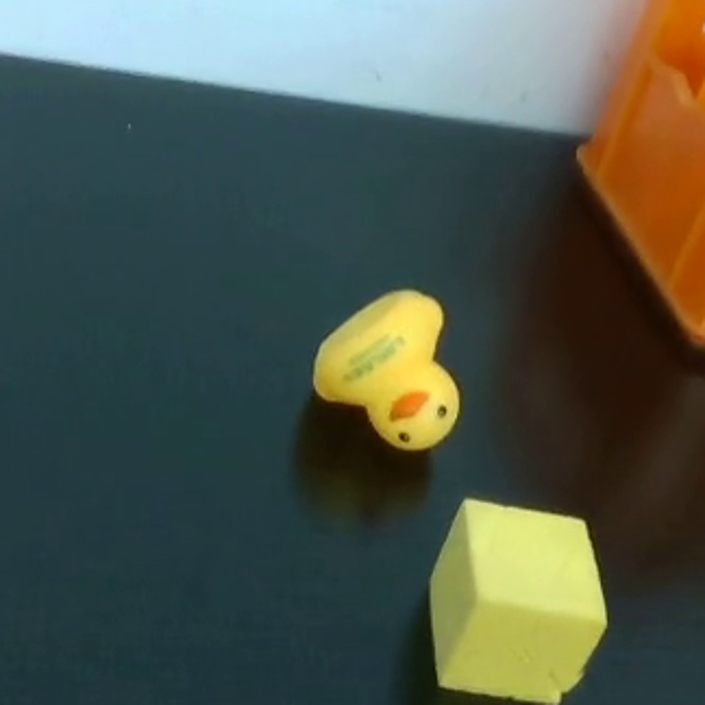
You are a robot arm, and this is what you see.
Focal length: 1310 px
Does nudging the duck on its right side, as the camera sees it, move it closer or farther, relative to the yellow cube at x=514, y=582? Farther.
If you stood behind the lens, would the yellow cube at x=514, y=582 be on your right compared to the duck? Yes.
